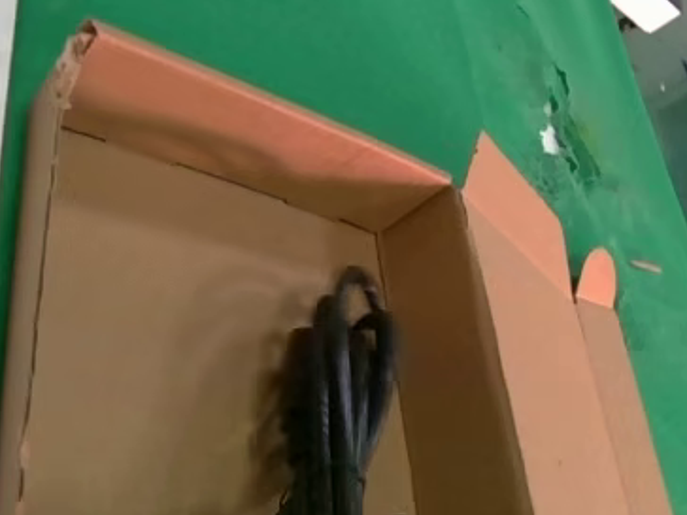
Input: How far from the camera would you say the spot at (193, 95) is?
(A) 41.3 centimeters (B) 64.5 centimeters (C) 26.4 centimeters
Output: C
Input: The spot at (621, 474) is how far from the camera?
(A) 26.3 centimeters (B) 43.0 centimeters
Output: B
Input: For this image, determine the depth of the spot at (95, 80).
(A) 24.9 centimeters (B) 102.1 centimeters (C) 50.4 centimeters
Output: A
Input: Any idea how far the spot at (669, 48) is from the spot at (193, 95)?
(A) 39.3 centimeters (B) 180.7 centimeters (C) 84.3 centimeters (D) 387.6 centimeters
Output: D
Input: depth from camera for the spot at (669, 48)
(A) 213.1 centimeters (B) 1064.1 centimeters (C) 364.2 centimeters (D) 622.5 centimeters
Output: C
